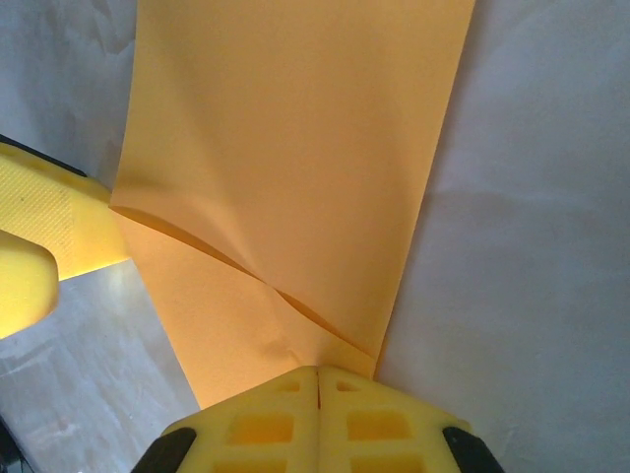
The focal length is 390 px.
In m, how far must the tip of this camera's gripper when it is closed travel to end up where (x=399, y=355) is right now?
0.024

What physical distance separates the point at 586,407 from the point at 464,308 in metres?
0.023

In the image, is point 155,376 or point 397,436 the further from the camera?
point 155,376

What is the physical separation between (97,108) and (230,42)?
7.2cm

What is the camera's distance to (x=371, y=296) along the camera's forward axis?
8.1 centimetres

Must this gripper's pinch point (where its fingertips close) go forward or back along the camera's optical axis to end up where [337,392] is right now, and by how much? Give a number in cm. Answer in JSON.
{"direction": "back", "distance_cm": 1.7}

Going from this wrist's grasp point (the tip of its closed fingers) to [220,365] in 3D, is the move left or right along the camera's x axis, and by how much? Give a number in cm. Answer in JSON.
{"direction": "left", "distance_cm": 2.9}

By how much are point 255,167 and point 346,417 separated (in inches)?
2.32

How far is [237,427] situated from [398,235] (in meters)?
0.046

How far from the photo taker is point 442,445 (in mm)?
59

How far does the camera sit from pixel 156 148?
116 millimetres

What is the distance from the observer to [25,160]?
0.126 meters

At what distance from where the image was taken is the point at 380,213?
2.99 inches

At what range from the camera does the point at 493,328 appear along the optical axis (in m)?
0.068

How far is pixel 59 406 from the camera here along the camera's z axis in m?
0.219

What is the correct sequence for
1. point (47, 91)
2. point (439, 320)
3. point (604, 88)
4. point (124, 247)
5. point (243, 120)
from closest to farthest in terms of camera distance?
point (604, 88), point (439, 320), point (243, 120), point (124, 247), point (47, 91)

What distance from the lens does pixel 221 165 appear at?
10.1 cm

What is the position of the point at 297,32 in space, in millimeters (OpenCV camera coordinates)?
(-4, -43, 80)

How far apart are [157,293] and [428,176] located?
98 millimetres

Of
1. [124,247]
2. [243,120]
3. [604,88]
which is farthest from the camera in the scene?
[124,247]

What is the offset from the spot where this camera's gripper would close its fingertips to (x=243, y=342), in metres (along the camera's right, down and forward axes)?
(-0.020, -0.007, 0.013)

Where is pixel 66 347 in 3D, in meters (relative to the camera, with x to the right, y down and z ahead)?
(-0.128, 0.055, 0.197)

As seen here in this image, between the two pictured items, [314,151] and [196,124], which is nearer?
[314,151]

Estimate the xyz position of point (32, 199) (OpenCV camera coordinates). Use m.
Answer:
(-0.090, -0.013, 0.122)

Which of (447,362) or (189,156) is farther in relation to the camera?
(189,156)

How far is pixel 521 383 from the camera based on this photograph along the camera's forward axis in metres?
0.066

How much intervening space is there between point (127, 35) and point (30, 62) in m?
0.080
